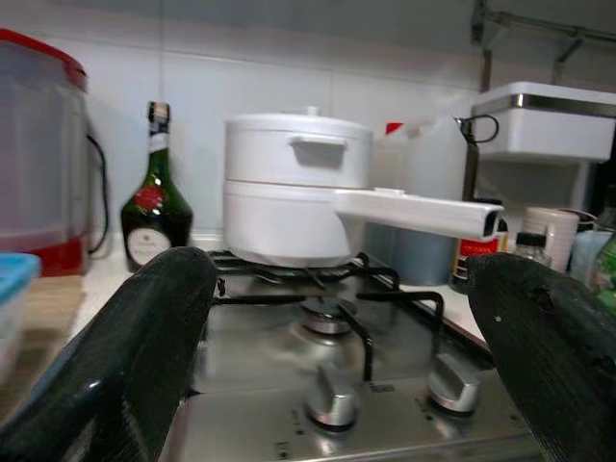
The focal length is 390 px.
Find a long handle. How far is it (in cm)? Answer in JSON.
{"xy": [454, 218], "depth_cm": 34.6}
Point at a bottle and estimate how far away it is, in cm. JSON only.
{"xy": [157, 216], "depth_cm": 52.5}
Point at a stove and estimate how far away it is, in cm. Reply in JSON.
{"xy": [323, 365], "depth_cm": 24.0}
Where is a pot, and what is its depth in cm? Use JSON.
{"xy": [300, 204], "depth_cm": 43.1}
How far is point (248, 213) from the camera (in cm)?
44.6
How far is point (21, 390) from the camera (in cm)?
24.4
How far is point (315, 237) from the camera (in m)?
0.438
